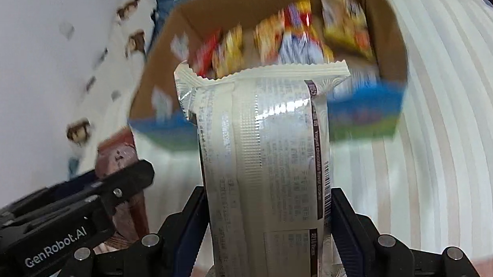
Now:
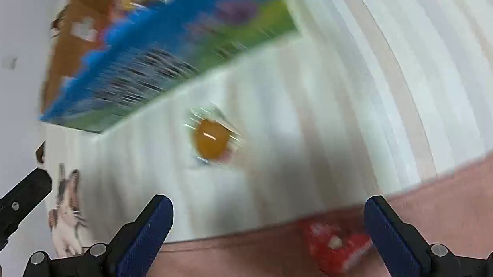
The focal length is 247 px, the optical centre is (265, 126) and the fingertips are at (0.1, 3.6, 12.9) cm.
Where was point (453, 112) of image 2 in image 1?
[480, 220]
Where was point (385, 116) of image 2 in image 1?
[438, 218]
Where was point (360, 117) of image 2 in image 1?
[422, 216]
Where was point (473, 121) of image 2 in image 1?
[491, 229]
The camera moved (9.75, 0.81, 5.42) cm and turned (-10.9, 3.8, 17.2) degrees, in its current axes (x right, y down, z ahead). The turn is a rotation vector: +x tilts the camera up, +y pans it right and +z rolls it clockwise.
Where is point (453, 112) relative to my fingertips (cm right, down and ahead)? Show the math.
In image 1: (480, 220)
Lens distortion: too large to triangulate
Depth ~ 15.7 cm
Right of the camera ~ 15.2 cm
Down from the camera ~ -1.2 cm
From the fingertips = (right, down, depth) - fingertips = (15.2, -1.2, 15.7) - (0.1, 3.6, 12.9) = (15.1, -4.8, 2.8) cm
Between the fingers? no
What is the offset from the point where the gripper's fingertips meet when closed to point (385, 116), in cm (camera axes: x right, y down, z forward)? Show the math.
In image 1: (438, 218)
Lens distortion: too large to triangulate
Depth ~ 18.2 cm
Right of the camera ~ 9.7 cm
Down from the camera ~ -0.8 cm
From the fingertips = (right, down, depth) - fingertips = (9.7, -0.8, 18.2) - (0.1, 3.6, 12.9) = (9.6, -4.4, 5.3) cm
Between the fingers? no
